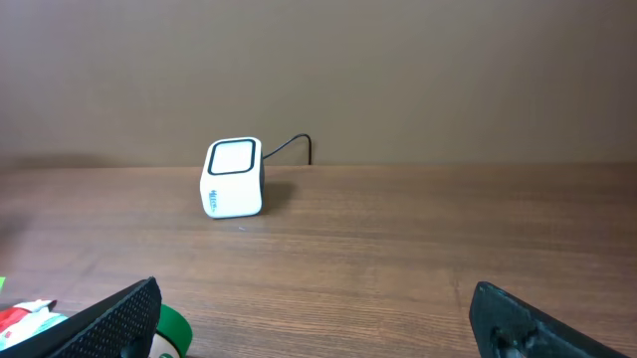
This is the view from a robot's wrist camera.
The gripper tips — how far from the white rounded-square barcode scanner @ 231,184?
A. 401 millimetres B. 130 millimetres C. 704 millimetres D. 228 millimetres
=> A.
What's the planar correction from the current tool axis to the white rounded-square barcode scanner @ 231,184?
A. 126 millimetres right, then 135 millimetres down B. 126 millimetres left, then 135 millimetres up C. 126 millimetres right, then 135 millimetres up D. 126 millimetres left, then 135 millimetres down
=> D.
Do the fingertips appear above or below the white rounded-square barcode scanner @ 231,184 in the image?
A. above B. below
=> B.
